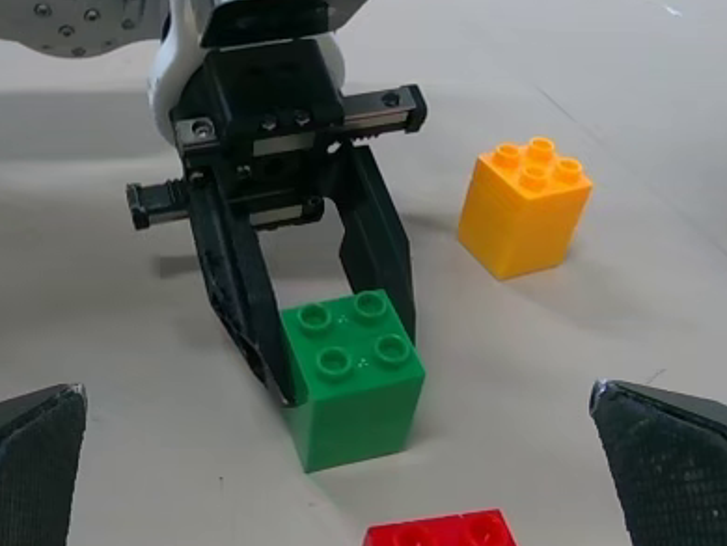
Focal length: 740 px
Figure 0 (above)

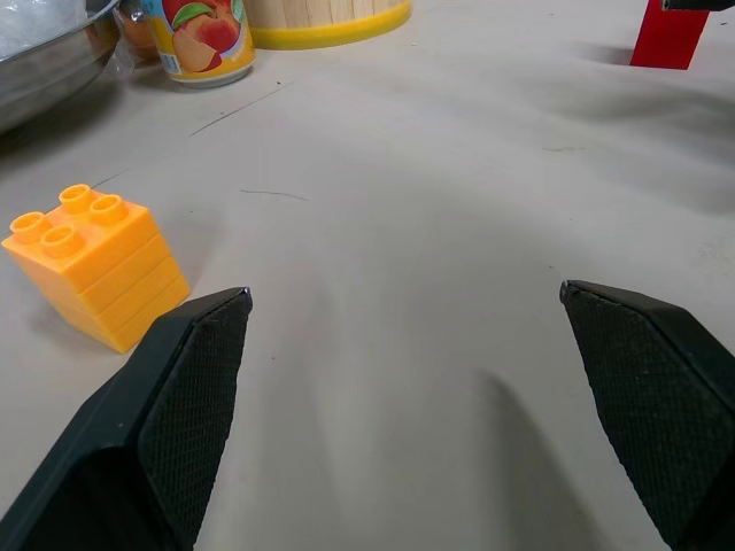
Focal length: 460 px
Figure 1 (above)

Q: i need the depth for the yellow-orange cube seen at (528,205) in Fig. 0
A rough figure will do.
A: 26 cm.
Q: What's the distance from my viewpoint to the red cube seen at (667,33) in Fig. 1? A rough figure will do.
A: 25 cm.
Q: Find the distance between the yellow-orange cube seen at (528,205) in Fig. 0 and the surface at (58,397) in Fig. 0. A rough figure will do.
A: 20 cm.
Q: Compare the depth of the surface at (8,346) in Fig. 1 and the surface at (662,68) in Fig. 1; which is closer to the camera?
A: The surface at (8,346) in Fig. 1.
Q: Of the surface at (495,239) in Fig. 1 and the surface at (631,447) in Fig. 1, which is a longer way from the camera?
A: The surface at (495,239) in Fig. 1.
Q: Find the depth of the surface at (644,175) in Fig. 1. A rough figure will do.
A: 19 cm.
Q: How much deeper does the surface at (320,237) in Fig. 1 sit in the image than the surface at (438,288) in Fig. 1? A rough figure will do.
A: 3 cm.
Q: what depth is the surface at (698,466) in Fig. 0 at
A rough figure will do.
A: 8 cm.
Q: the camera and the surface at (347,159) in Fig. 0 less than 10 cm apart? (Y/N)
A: N.
